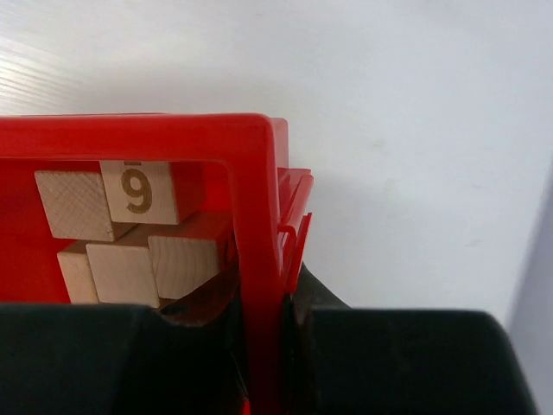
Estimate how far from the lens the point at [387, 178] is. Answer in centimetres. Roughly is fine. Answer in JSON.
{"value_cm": 29}
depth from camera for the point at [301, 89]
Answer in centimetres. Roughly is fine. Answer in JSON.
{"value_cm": 24}
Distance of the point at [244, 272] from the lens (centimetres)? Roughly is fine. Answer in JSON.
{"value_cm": 8}
